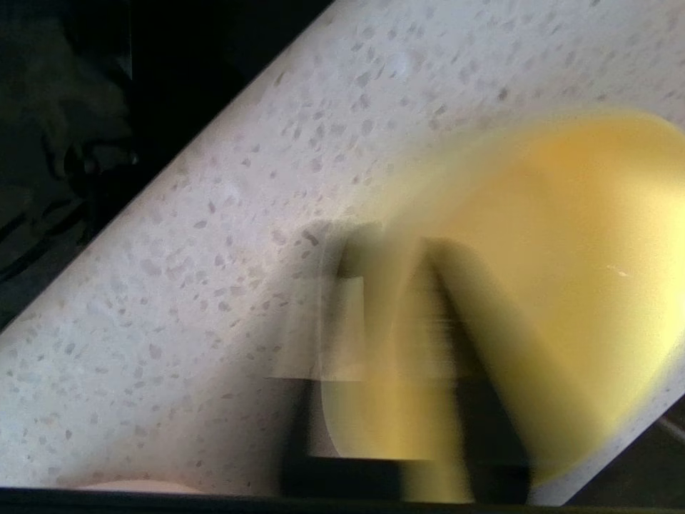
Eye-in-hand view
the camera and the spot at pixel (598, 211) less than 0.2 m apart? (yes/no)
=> Yes
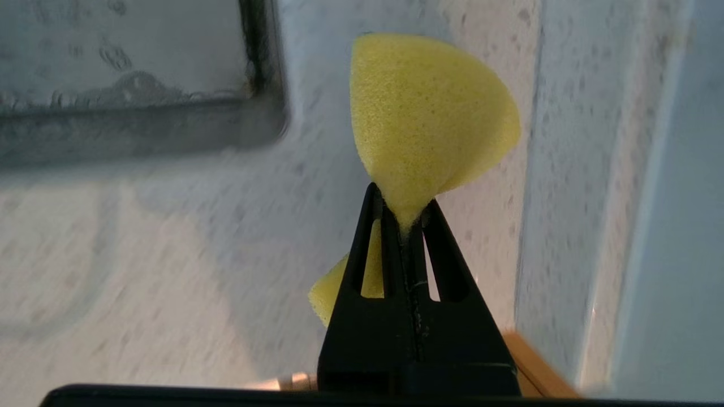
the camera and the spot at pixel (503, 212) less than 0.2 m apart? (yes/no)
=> Yes
